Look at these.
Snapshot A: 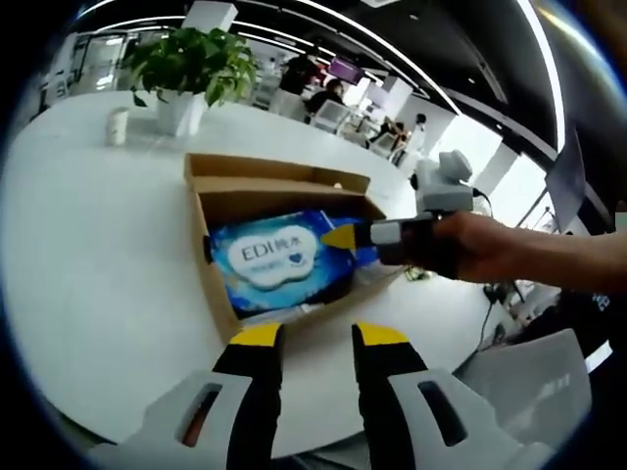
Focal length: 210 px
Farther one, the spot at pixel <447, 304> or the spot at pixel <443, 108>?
The spot at pixel <443, 108>.
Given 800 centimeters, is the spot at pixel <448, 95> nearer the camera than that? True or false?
True.
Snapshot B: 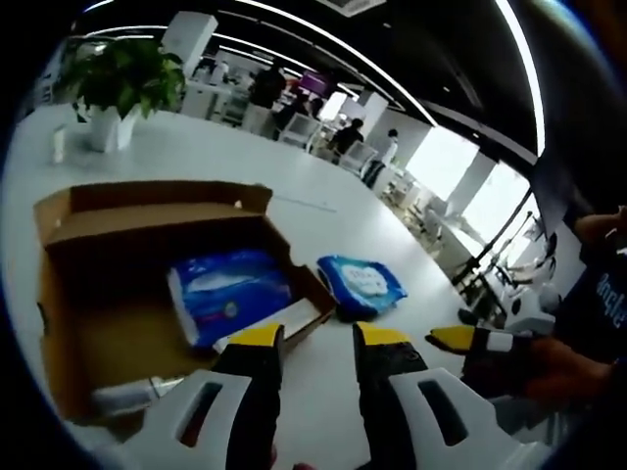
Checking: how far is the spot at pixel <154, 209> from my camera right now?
22.3 centimeters.
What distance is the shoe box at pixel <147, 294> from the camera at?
17.4 centimeters.
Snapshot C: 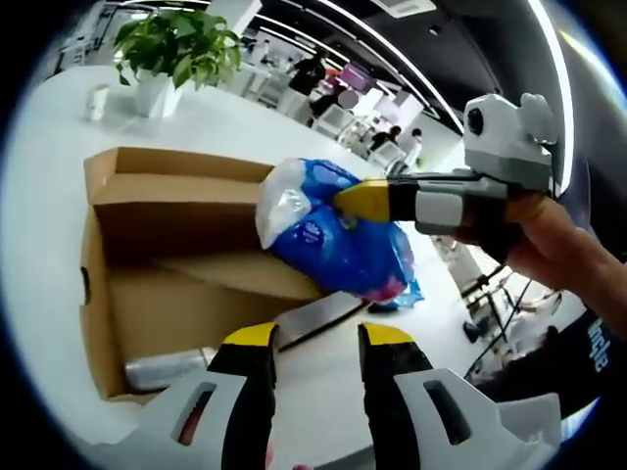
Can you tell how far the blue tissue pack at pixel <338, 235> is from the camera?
14.3 centimeters.
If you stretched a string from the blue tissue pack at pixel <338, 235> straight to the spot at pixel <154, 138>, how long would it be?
44.6 centimeters.
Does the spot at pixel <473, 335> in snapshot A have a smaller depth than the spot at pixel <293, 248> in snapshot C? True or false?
False.
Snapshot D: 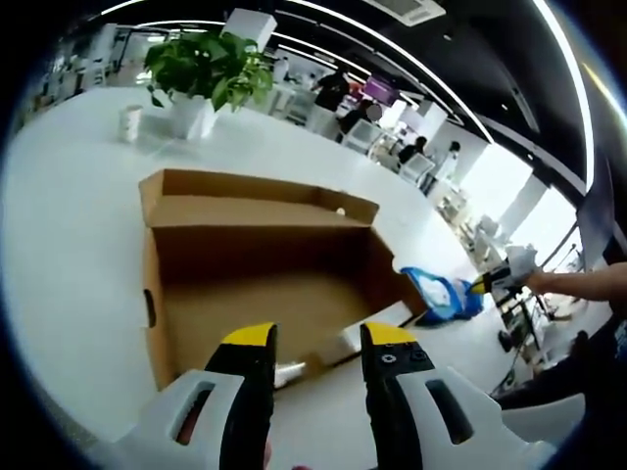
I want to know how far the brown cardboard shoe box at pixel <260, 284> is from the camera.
25.3 centimeters.
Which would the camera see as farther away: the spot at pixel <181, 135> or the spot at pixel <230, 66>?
The spot at pixel <181, 135>.
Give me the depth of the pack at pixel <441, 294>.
36.8 centimeters.
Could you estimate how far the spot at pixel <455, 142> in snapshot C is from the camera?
447.3 centimeters.
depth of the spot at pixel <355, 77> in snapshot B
486.8 centimeters.
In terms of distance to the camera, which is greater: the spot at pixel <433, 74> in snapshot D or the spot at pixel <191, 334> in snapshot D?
The spot at pixel <433, 74> in snapshot D.
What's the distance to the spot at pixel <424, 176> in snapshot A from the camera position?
20.4 centimeters.
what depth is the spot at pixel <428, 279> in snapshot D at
38.8 centimeters.
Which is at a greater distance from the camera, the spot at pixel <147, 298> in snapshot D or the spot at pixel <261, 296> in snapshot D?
The spot at pixel <261, 296> in snapshot D.
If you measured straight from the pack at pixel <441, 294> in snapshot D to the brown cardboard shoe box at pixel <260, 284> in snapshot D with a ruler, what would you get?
35.4 centimeters.
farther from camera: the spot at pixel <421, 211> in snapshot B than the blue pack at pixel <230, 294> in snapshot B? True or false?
True.
